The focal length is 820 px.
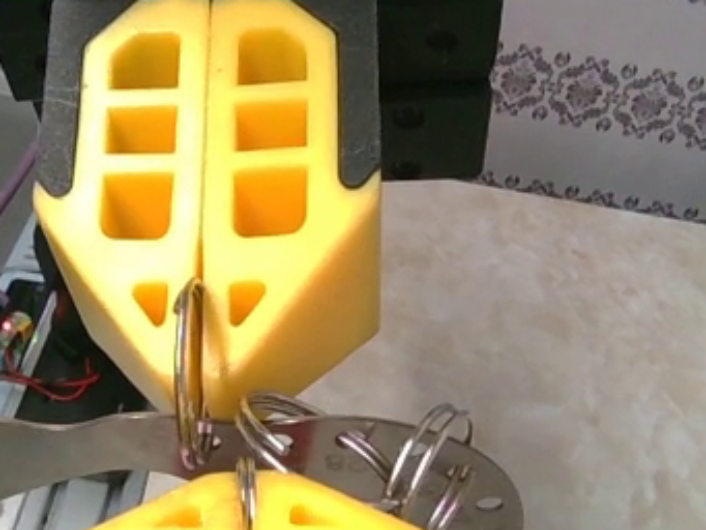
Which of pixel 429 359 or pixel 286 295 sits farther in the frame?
pixel 429 359

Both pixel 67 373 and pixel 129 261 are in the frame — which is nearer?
pixel 129 261

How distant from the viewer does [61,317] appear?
47.7 cm

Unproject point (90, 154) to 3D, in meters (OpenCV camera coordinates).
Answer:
(-0.039, -0.016, 0.116)

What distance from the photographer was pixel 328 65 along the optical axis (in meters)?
0.121

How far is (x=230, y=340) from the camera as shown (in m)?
0.107

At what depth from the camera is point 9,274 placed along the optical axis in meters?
0.530

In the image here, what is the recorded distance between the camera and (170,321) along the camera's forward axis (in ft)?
0.355

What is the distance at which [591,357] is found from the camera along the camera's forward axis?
1.970 feet

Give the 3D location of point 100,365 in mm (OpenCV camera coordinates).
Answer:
(-150, 60, 475)

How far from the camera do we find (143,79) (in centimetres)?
12.8

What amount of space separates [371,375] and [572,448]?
0.130 meters

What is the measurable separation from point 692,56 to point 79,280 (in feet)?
2.373

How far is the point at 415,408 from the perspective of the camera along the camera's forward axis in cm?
52.8

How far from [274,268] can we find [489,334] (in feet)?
1.629

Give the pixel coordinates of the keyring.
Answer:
[191,377]

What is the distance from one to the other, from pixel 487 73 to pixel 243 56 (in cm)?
6.1

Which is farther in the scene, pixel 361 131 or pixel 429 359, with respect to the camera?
pixel 429 359
